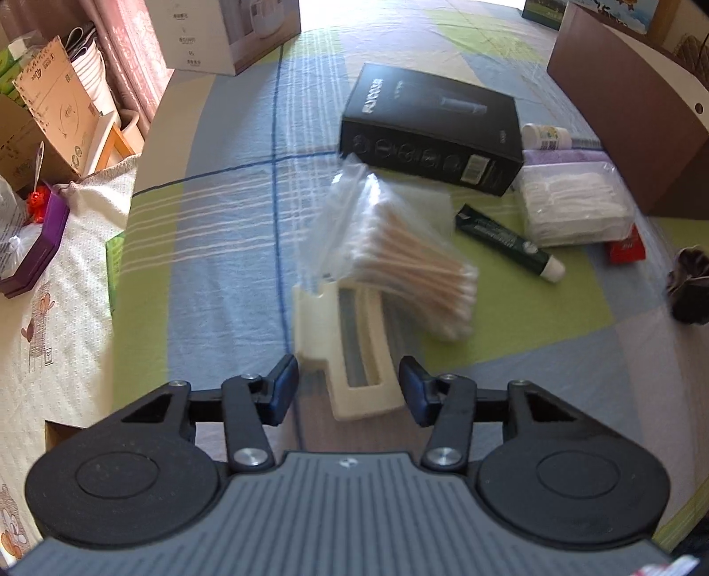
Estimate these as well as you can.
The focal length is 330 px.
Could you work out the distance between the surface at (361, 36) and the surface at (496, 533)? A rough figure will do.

About 45 cm.

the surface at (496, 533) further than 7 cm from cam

No.

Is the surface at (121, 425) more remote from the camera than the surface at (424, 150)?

No.

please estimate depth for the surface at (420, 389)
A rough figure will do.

About 10 cm.

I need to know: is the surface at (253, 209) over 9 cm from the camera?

Yes.

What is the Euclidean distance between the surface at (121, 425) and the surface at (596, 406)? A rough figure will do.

About 23 cm.

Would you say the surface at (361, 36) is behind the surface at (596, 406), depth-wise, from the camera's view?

Yes.

